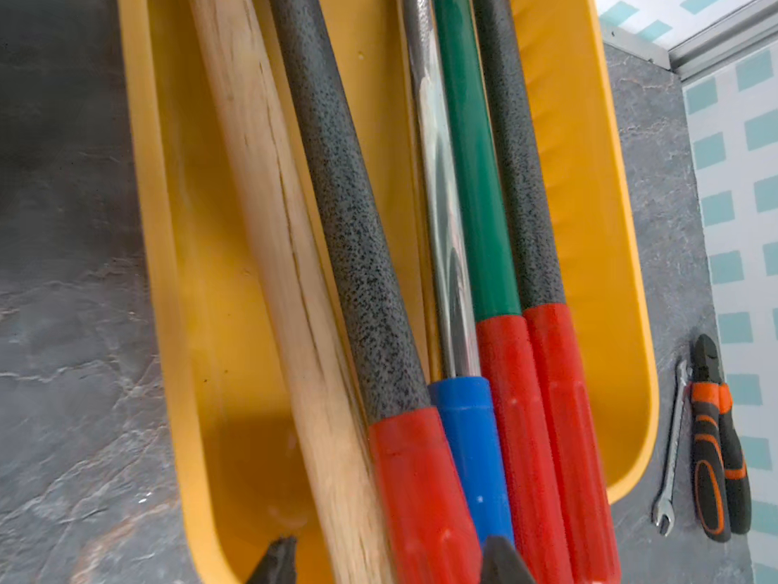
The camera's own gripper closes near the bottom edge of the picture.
forward gap from the gripper tips along the tool axis to the storage box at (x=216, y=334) ... 12.2 centimetres
closer to TCP (the small hoe/the speckled shaft at (x=515, y=190)) ... the small hoe
the small spanner distance along gripper axis ... 24.0 centimetres
side shift to align with the storage box ... left: 7.5 centimetres
the blue grip distance from fingertips ... 8.7 centimetres
the wooden handle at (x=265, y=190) fingertip range ... 13.0 centimetres
lateral gap from the fingertips to the small spanner ... right: 24.0 centimetres
lens-to-green shaft at (x=473, y=190) distance ... 23.2 centimetres
